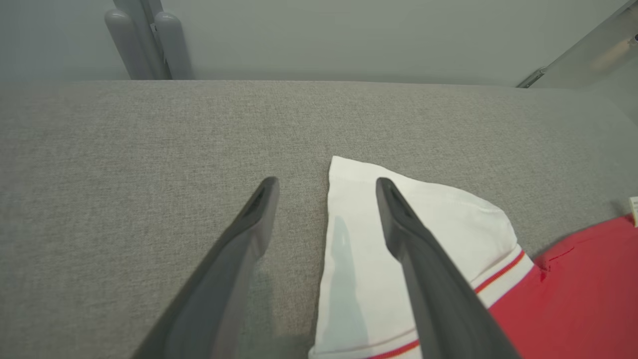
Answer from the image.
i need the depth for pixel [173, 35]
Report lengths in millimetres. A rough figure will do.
379 mm

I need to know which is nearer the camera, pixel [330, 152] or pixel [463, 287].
pixel [463, 287]

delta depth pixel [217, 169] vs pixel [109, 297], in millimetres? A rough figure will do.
40 mm

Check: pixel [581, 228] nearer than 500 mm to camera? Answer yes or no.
yes

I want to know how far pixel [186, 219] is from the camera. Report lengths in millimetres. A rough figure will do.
134 mm

